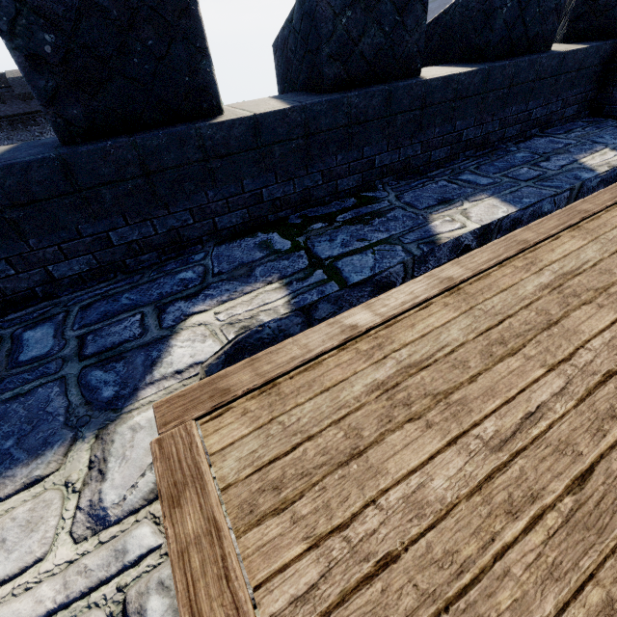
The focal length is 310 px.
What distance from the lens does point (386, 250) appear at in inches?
108

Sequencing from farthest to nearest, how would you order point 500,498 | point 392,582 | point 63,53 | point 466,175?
point 466,175
point 63,53
point 500,498
point 392,582

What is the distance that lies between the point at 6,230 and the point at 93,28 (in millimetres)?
1611

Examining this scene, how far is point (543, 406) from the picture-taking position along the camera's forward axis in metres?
1.53

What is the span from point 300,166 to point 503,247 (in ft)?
6.87

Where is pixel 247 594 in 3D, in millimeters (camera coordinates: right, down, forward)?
(-215, 1003, 1082)

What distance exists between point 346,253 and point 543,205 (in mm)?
2307

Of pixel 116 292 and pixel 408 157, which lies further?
pixel 408 157

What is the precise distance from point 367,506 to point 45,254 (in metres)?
3.03

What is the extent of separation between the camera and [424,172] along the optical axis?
4121 mm

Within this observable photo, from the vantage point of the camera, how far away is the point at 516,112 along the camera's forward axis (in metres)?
4.46

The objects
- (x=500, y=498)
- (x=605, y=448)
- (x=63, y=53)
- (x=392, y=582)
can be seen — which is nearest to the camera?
(x=392, y=582)

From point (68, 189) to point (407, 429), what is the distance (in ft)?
9.64

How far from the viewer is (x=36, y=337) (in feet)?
7.54

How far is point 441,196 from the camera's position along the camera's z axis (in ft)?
11.5

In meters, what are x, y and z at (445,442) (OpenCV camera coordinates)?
(0.65, 0.63, 1.45)

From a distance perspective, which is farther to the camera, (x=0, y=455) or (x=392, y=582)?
(x=0, y=455)

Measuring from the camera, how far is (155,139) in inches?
98.8

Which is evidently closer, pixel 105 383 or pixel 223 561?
pixel 223 561

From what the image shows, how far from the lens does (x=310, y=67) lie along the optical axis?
3.32m

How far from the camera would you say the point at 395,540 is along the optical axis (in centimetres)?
118

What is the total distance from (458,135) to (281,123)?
264cm

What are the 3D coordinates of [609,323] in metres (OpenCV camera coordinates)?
(1.85, 0.09, 1.90)
